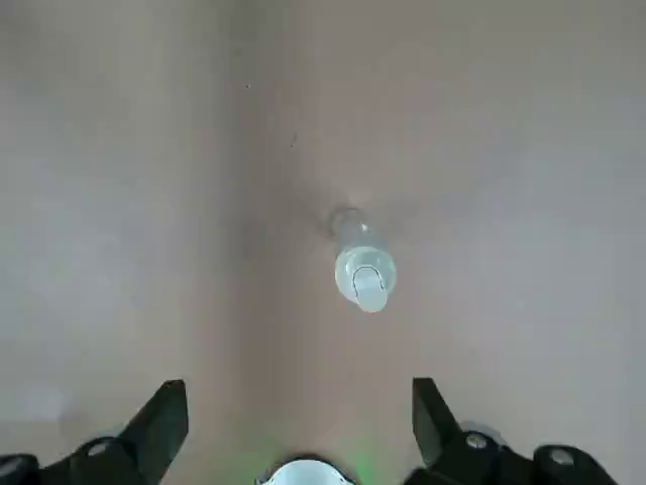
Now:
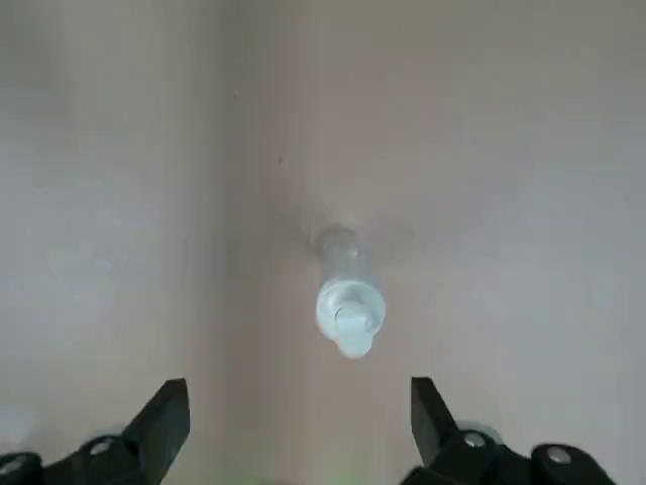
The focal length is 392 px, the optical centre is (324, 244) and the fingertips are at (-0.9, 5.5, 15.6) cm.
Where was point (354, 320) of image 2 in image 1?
[370, 279]
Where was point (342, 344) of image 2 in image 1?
[360, 301]
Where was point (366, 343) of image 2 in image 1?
[382, 299]
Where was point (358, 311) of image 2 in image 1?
[374, 272]
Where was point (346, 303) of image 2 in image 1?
[362, 266]
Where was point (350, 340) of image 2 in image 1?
[367, 297]
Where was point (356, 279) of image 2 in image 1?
[370, 245]
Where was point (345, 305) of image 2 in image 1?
[361, 268]
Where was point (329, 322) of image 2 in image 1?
[347, 284]
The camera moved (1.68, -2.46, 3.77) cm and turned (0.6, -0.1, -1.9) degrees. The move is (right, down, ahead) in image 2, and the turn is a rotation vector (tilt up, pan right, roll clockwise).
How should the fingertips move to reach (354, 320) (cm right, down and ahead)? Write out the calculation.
In image 1: (370, 279)
Lens distortion: small
Without the rotation = (370, 279) rotated by (-0.6, 0.1, 1.9) degrees = (369, 285)
Disparity in y = 285 - 320 = -35 px
Pixels from centre = 285 - 244 = 41 px
Depth = (focal length * move down - pixels from centre * move ahead) / disparity = (392 * (-2.46) - 41 * 3.77) / (-35) = (-964.32 - 154.57) / (-35) = -1118.89 / (-35) = 32.0 cm
Right of the camera = (x - centre x) * depth / focal length = (354 - 324) * 32.0 / 392 = 2.4 cm
Down from the camera = (y - centre y) * depth / focal length = (320 - 244) * 32.0 / 392 = 6.2 cm
From the fingertips = (right, down, depth) - fingertips = (2.4, 6.2, 32.0) - (-0.9, 5.5, 15.6) = (3.3, 0.7, 16.4) cm
Would the fingertips close on that exact spot? no
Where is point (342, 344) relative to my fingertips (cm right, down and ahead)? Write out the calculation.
In image 1: (360, 301)
Lens distortion: small
Without the rotation = (360, 301) rotated by (-0.6, 0.1, 1.9) degrees = (359, 306)
Disparity in y = 306 - 344 = -38 px
Pixels from centre = 306 - 244 = 62 px
Depth = (focal length * move down - pixels from centre * move ahead) / disparity = (392 * (-2.46) - 62 * 3.77) / (-38) = (-964.32 - 233.74) / (-38) = -1198.06 / (-38) = 31.5 cm
Right of the camera = (x - centre x) * depth / focal length = (342 - 324) * 31.5 / 392 = 1.4 cm
Down from the camera = (y - centre y) * depth / focal length = (344 - 244) * 31.5 / 392 = 8.0 cm
From the fingertips = (right, down, depth) - fingertips = (1.4, 8.0, 31.5) - (-0.9, 5.5, 15.6) = (2.3, 2.5, 15.9) cm
Would the fingertips close on that exact spot? no
